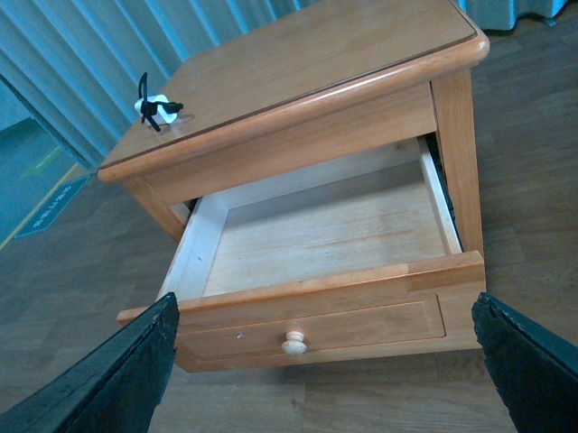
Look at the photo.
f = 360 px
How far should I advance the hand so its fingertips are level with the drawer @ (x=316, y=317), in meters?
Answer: 0.178
